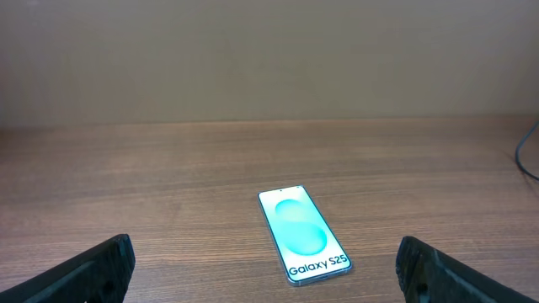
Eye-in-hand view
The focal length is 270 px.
Estimate the phone's real width, not how big it looks in the image. Answer: Around 68 mm, I'd say.
What's the depth of the phone in this frame? Answer: Close to 285 mm.
